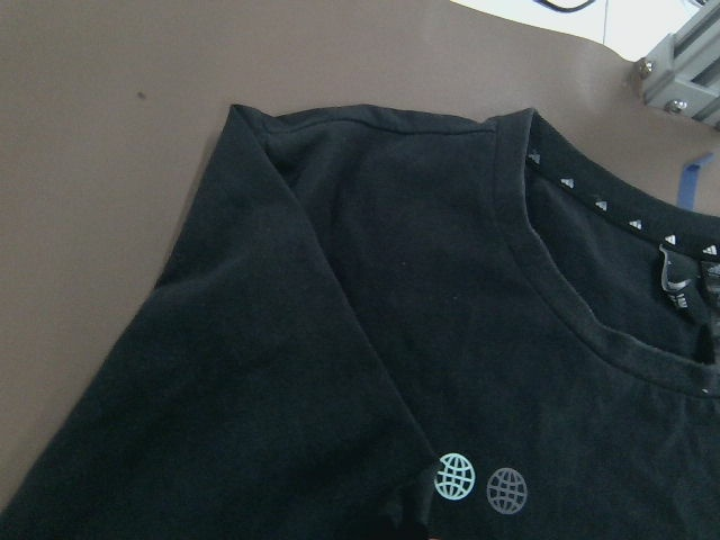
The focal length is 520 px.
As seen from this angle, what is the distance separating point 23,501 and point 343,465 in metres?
0.11

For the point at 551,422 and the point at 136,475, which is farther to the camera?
the point at 551,422

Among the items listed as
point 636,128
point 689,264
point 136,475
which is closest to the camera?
point 136,475

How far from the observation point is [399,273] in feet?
0.78

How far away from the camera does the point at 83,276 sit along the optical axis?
21.3cm

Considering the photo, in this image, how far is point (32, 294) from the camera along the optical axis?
0.679 feet

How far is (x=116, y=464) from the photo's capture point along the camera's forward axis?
190 mm

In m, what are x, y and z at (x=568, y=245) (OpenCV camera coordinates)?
(0.102, -0.013, 0.256)

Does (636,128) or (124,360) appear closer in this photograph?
(124,360)

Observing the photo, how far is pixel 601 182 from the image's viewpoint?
26.9 cm

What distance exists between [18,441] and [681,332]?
287mm

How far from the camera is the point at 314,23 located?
0.27 meters

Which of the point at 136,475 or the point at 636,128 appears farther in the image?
the point at 636,128

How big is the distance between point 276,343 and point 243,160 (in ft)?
0.28

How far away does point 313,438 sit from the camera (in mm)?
203

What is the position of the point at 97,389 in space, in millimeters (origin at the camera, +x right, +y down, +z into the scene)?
(-99, 44, 197)

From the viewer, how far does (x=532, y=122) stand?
271 mm

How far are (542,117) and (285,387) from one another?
19.4 centimetres

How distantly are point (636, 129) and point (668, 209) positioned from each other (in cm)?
4.9

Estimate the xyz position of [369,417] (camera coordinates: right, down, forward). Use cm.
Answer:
(0.4, 5.8, 20.9)

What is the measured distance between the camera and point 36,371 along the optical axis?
199 mm

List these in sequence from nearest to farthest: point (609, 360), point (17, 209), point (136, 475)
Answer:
point (136, 475), point (17, 209), point (609, 360)

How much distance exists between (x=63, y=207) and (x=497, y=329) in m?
0.19
